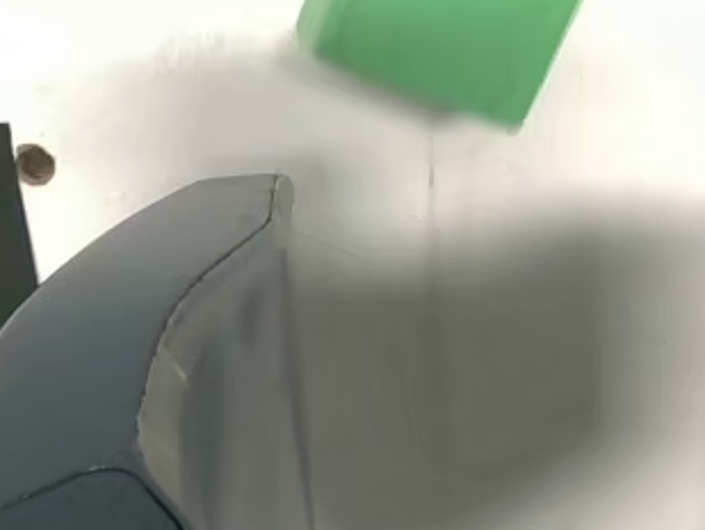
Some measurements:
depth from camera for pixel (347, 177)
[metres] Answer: 0.201 m
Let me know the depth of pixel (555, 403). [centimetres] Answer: 23.1 cm
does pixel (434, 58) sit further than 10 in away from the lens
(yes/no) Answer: no
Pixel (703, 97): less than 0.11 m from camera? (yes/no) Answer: no
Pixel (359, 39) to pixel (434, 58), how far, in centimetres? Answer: 1.3 cm
